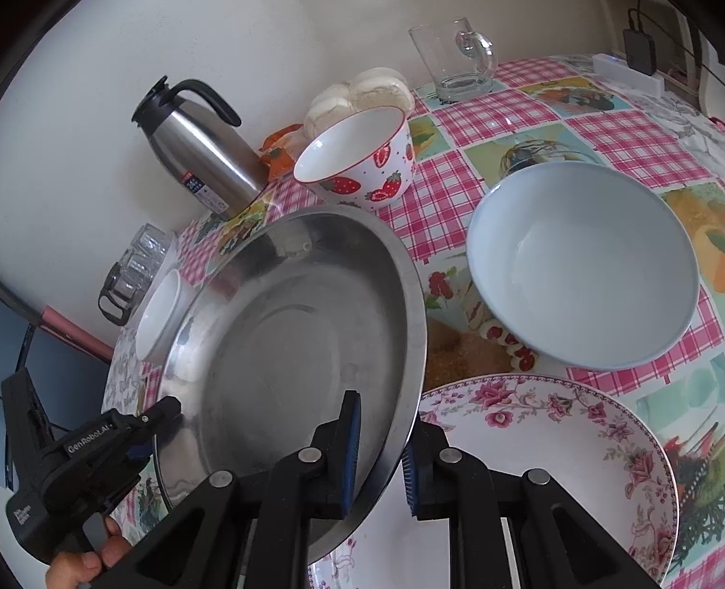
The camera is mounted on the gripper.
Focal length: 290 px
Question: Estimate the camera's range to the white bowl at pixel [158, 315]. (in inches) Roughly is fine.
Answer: 13 in or so.

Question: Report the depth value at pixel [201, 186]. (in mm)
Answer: That's 392 mm.

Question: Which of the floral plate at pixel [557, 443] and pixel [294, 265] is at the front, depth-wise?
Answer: I'd say the floral plate at pixel [557, 443].

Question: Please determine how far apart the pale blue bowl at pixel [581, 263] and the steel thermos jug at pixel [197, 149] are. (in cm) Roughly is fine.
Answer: approx 48 cm

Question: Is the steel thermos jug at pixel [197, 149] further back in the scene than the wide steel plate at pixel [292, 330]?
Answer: yes

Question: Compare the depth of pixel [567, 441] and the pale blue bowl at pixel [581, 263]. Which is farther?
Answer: It's the pale blue bowl at pixel [581, 263].

